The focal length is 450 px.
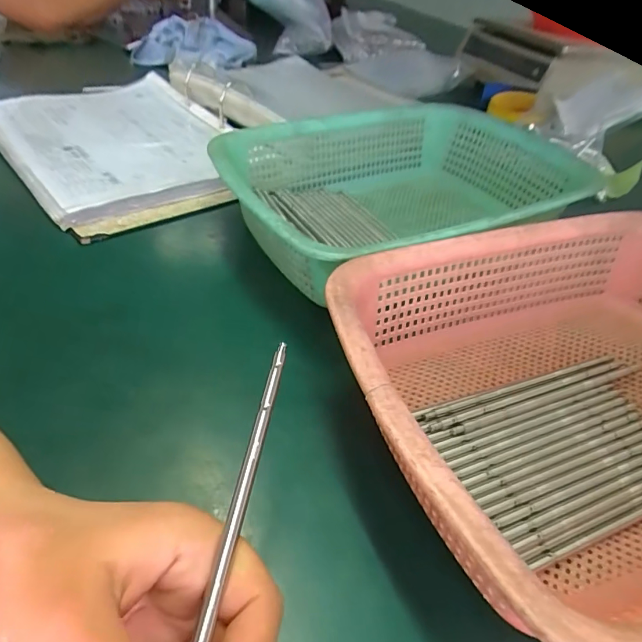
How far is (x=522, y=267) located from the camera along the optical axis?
0.323 meters

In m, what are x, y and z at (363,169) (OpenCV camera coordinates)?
(0.046, -0.166, 0.498)

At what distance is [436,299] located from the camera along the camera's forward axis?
0.309 meters

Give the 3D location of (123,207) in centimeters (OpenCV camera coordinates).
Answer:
(-17.9, -10.3, 41.3)

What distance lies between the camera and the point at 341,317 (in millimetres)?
235

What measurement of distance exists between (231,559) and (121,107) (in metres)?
0.578

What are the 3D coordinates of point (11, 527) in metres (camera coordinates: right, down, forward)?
(-0.098, 0.065, 0.144)

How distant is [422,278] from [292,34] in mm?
797

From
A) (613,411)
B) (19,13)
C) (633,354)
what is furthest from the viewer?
(19,13)

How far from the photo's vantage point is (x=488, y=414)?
266 millimetres

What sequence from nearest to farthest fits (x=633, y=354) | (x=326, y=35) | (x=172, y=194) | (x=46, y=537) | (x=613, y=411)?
(x=46, y=537), (x=613, y=411), (x=633, y=354), (x=172, y=194), (x=326, y=35)

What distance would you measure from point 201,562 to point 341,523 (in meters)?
0.097

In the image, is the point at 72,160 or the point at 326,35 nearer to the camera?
the point at 72,160

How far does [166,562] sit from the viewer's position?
0.496 ft

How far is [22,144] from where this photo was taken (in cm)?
46.4

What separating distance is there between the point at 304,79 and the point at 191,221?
42.4 centimetres

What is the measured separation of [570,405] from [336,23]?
0.963 m

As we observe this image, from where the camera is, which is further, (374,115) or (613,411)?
(374,115)

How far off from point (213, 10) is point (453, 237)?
3.319 feet

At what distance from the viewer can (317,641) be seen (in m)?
0.197

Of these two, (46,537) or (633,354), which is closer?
(46,537)

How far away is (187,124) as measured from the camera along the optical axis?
0.563 m

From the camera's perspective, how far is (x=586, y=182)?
368 millimetres
